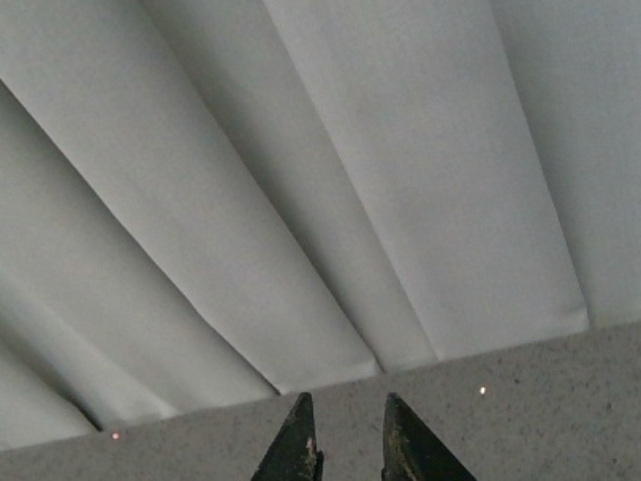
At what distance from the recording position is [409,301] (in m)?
0.405

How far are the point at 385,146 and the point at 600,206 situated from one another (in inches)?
5.70

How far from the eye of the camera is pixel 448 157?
304mm

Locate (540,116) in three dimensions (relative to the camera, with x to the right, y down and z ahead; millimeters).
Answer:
(111, -62, 330)

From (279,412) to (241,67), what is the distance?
256 millimetres

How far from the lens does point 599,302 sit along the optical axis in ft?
1.337

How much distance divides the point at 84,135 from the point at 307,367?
0.227 metres

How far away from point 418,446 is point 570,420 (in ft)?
1.046

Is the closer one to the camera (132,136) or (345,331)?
(132,136)

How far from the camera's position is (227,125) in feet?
1.097

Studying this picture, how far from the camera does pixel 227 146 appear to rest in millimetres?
326

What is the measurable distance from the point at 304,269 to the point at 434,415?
127mm

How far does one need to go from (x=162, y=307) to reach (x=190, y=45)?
0.172m

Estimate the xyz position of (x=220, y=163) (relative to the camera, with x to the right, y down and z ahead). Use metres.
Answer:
(-0.051, -0.039, 0.321)

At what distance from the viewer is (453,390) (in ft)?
1.346

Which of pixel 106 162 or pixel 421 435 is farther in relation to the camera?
pixel 106 162

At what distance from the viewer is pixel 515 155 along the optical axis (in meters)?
0.315

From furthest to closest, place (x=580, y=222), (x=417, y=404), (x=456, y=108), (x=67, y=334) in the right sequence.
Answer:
(x=67, y=334) → (x=417, y=404) → (x=580, y=222) → (x=456, y=108)

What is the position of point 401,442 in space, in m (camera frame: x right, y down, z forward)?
(0.011, 0.028, 0.085)

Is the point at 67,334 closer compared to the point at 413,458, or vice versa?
the point at 413,458

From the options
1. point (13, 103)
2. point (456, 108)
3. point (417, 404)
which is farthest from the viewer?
point (417, 404)

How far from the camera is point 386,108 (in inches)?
11.15

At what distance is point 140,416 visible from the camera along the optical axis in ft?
1.707
